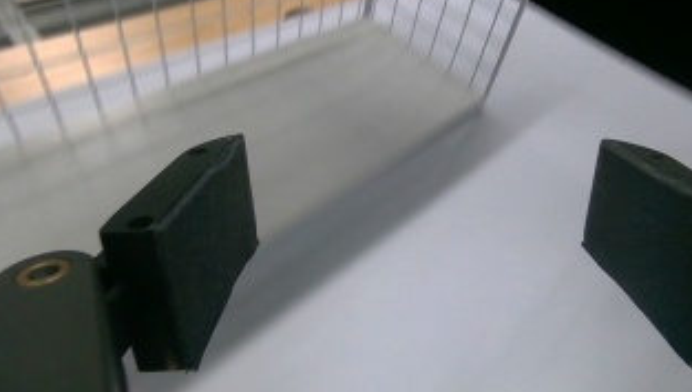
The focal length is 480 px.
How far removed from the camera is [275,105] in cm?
37.5

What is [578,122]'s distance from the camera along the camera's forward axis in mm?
424

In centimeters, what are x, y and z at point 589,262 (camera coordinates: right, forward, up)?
(16.8, 31.8, -4.6)

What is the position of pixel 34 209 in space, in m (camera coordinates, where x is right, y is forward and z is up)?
(-0.175, 0.285, -0.007)

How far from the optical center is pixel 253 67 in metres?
0.40

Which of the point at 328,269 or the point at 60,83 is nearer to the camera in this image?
the point at 328,269

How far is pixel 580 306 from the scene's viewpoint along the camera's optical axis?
0.29 metres

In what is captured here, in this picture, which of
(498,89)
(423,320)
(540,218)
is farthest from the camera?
(498,89)

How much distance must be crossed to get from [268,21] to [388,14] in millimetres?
126

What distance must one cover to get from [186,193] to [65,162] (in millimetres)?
277

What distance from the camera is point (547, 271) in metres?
0.31

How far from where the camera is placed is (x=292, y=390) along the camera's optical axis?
0.796 feet

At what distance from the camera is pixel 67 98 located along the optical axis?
0.35 metres

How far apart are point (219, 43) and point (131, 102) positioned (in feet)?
0.35

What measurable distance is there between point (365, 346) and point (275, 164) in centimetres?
13.8

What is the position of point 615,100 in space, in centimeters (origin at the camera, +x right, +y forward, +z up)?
(27.4, 46.0, 9.6)

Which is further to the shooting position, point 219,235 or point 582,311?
point 582,311

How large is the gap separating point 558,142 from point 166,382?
34.3 centimetres

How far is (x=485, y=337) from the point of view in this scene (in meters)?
0.27

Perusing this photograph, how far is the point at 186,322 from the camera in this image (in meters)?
0.08

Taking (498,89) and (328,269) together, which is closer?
(328,269)

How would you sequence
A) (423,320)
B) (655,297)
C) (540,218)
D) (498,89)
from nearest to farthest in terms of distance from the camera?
(655,297) < (423,320) < (540,218) < (498,89)

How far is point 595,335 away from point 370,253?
146mm
